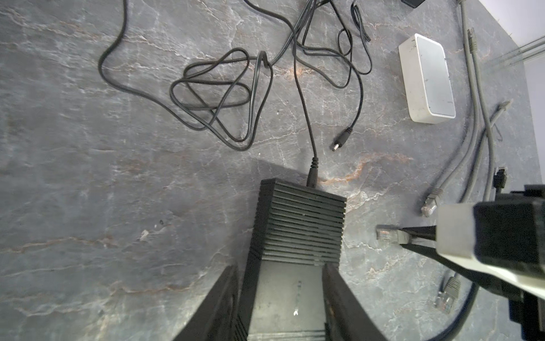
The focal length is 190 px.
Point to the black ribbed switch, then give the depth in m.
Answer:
(297,224), 0.137 m

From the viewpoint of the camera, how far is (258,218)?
14.3cm

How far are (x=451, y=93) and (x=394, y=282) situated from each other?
0.249 m

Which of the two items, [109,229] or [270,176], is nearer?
[109,229]

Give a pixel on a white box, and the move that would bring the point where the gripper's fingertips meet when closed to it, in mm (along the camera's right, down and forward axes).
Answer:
(427,79), offset (195, -155, 151)

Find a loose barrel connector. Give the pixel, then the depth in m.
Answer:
[340,141], 0.188 m

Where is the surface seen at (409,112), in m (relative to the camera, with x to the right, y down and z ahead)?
(0.179, -0.068, 0.257)

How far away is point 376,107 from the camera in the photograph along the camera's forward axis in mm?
230

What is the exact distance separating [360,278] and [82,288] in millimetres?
210

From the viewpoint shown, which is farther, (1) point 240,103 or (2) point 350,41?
(2) point 350,41

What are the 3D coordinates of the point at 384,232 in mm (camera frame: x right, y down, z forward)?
(116, 65, 206)

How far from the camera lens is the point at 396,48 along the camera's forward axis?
0.264 metres

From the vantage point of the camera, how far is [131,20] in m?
0.132

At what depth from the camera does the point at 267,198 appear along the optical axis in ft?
0.449

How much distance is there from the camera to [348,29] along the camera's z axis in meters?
0.219

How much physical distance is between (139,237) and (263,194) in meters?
0.083

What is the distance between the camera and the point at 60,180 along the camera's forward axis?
0.107m

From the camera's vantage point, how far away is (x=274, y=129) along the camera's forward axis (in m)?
0.168

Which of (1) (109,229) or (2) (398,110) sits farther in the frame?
(2) (398,110)
